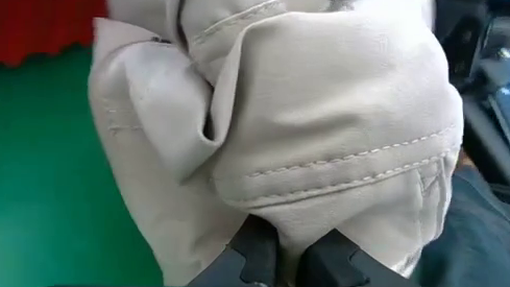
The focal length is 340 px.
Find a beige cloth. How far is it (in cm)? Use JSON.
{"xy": [283, 119], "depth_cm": 8.5}
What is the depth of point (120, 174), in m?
0.116
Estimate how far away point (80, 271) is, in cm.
22.8
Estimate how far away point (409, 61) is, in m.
0.088
